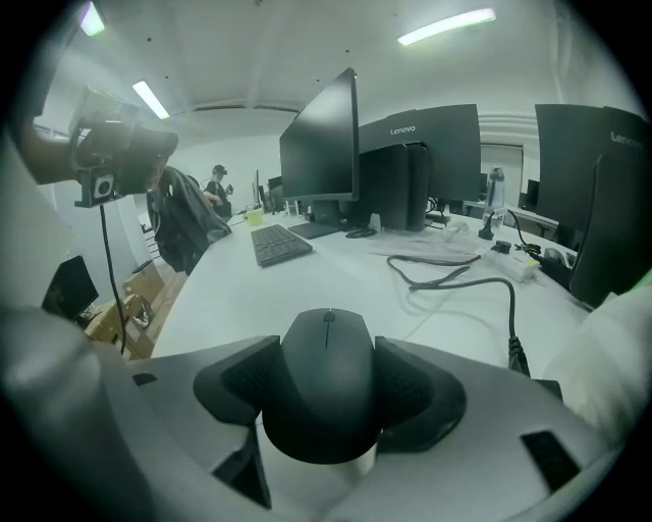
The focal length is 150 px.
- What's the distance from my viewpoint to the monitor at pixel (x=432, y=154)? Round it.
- about 39 centimetres
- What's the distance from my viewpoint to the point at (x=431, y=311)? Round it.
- about 17 centimetres
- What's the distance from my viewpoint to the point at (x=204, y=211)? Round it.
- about 61 centimetres
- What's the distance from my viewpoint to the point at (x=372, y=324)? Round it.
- about 16 centimetres
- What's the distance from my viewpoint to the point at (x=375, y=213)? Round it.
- about 47 centimetres
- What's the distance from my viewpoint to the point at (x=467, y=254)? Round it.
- about 24 centimetres
